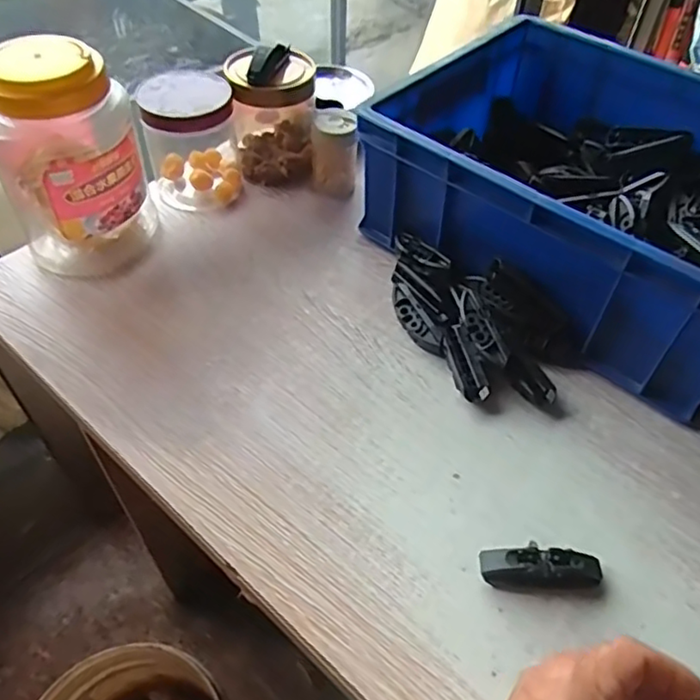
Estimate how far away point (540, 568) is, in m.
0.37
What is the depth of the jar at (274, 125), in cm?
61.5
